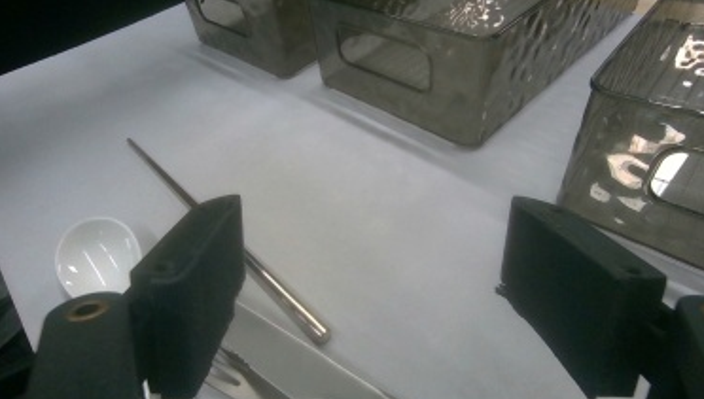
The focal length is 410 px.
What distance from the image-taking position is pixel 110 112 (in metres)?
0.355

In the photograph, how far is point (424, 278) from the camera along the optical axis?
209mm

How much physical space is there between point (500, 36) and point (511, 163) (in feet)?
0.257

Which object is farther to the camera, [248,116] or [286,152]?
[248,116]

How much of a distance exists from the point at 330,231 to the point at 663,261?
165mm

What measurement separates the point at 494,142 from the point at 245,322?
0.624 ft

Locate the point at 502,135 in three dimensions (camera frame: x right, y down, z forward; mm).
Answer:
(100, -43, 278)

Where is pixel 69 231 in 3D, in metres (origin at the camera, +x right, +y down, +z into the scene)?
(-0.158, 0.018, 0.223)

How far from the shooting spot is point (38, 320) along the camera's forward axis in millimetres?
214

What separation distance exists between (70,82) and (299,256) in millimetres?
348

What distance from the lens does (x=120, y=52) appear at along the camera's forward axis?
442mm

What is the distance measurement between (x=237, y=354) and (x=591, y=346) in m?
0.155

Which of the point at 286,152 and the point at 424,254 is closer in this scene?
the point at 424,254

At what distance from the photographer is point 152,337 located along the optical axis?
0.066 meters

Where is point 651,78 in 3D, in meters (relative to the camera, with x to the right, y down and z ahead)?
(0.213, -0.086, 0.297)

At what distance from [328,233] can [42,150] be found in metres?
0.263

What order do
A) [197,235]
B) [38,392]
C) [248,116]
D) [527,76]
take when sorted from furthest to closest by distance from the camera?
1. [248,116]
2. [527,76]
3. [197,235]
4. [38,392]

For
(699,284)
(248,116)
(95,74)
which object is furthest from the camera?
(95,74)

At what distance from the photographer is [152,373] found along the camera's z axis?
2.66 inches

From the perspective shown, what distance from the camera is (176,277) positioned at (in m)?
0.065

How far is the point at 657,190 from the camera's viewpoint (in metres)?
0.183

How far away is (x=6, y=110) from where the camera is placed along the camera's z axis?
0.377 meters

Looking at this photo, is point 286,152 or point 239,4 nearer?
point 286,152
